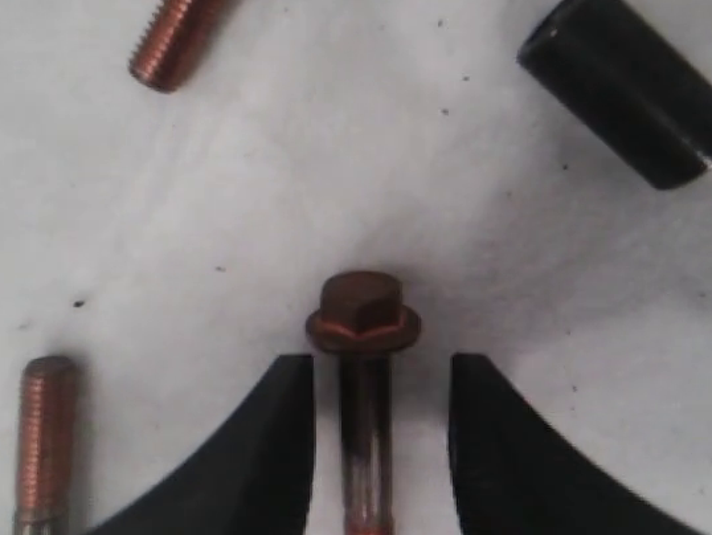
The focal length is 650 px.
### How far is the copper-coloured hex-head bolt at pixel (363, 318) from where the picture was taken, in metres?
0.115 m.

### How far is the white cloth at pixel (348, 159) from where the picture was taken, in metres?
0.120 m.

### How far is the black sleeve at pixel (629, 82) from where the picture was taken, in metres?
0.101 m.

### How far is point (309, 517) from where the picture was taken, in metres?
0.140 m.

